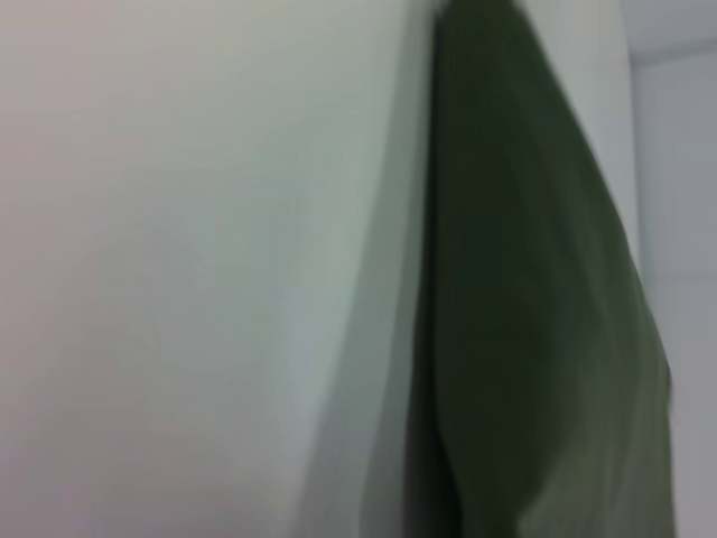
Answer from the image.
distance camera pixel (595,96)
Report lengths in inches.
25.9 inches

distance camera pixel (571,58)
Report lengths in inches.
21.7 inches

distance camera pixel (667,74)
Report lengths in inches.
41.2 inches

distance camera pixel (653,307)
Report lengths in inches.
35.7 inches

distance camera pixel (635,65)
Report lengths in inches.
42.1 inches

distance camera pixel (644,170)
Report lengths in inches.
39.3 inches

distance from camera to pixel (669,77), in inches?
41.1 inches

